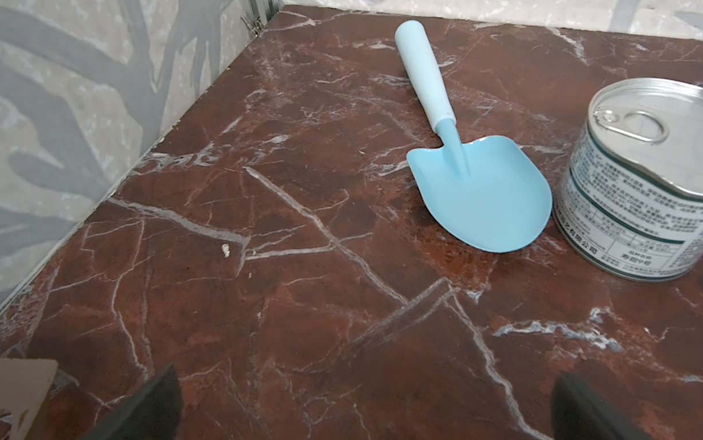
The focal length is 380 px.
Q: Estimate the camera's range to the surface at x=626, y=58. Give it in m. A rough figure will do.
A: about 0.30 m
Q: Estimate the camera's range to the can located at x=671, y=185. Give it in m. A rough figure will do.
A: about 0.15 m
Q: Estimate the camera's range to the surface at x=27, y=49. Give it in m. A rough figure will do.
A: about 0.25 m
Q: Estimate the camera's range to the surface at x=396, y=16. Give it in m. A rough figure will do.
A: about 0.38 m
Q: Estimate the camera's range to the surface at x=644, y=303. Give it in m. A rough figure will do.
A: about 0.19 m
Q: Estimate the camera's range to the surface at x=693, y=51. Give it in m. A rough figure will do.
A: about 0.30 m
